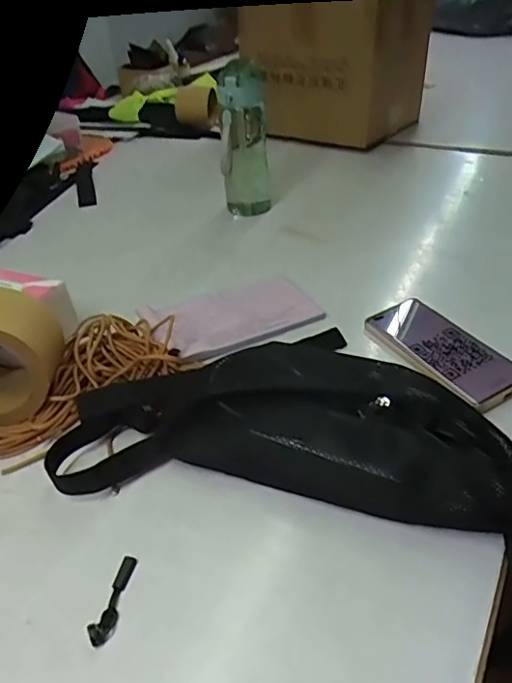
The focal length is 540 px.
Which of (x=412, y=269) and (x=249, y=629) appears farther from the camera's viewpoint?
(x=412, y=269)

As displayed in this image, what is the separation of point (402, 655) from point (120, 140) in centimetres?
108.9

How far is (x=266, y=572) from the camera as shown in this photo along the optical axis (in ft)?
1.26

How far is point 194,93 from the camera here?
1099 millimetres

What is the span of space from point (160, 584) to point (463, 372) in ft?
1.08

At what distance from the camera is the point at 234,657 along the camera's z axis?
343 mm

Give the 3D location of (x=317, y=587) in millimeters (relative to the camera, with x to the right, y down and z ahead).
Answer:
(43, 171, 374)

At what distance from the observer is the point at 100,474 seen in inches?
17.14

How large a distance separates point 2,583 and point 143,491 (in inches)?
4.60

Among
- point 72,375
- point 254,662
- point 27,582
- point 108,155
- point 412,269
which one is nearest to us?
point 254,662

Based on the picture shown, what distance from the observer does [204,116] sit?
1109 mm

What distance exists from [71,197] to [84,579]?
714 millimetres

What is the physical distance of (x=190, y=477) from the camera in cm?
44.8

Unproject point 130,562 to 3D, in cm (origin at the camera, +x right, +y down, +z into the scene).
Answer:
(-9.1, 16.1, 39.3)

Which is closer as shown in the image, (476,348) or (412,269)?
(476,348)

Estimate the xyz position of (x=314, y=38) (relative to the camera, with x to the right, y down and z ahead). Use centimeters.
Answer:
(10.3, -53.6, 95.4)

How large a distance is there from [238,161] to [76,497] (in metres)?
0.54

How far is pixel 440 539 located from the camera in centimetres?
39.3

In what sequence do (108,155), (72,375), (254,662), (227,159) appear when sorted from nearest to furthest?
(254,662), (72,375), (227,159), (108,155)

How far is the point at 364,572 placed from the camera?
0.38 meters

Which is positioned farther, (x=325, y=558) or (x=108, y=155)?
(x=108, y=155)

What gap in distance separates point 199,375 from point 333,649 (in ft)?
0.81

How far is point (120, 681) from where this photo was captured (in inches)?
13.15
